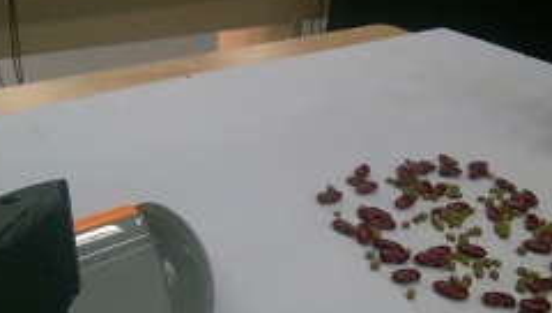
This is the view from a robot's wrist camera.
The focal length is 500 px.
**From the camera's point of view, how much farther is the point at (164, 49) than the point at (192, 309)? Round it.**
151 centimetres

**From the camera's point of view, how much farther is the point at (251, 54) than the point at (242, 166)? Round it.**
27 centimetres

**From the camera's point of view, how much farther is the point at (102, 42) than the point at (116, 171)? Round it.**
125 centimetres

**If you measured straight from the point at (102, 42) to the point at (242, 166) with a ruler, what would you get? Round it.**
139 centimetres

